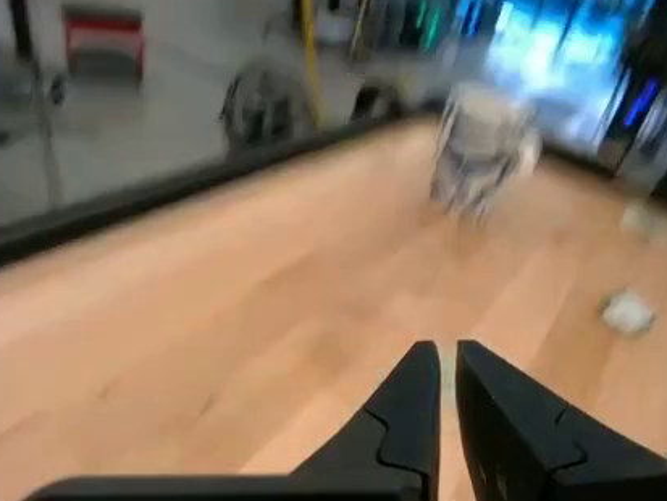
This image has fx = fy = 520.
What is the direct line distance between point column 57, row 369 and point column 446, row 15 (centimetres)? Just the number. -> 485
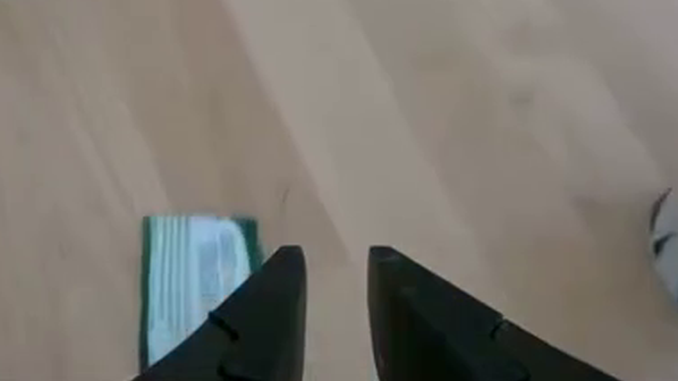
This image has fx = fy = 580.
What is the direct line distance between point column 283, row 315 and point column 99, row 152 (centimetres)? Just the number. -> 13
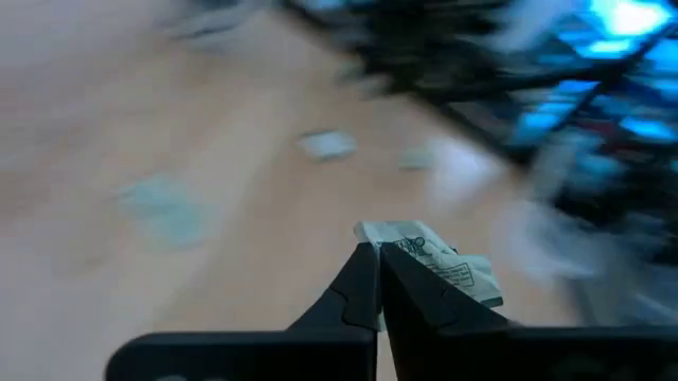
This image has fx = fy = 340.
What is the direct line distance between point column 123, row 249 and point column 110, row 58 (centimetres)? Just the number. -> 19
